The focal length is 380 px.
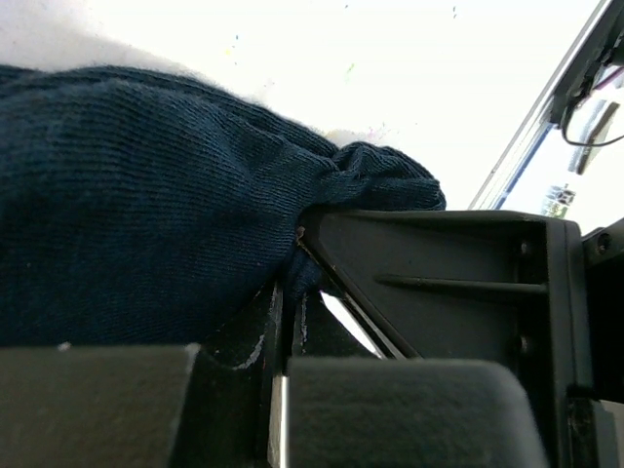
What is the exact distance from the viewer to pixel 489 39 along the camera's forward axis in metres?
0.196

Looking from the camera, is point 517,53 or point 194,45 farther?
point 517,53

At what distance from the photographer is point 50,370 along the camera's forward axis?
1.29 inches

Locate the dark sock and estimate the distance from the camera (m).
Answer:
[147, 195], 0.084 m

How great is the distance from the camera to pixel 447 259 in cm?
12.5

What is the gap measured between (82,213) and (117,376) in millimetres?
55

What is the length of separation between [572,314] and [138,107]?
0.119 metres

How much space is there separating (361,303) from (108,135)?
0.084m

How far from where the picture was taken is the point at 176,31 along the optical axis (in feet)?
0.265

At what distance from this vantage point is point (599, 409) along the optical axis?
0.088m

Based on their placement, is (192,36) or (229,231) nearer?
(192,36)

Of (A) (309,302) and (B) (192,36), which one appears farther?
(A) (309,302)

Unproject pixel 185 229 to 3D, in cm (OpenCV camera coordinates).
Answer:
(-3.1, -0.2, 9.6)

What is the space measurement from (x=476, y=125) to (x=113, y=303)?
228mm

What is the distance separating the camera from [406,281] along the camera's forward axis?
121mm

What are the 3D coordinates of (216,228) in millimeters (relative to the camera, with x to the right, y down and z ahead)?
(-26, -2, 104)

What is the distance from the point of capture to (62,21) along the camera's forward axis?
2.60 inches

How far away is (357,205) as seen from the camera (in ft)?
0.451
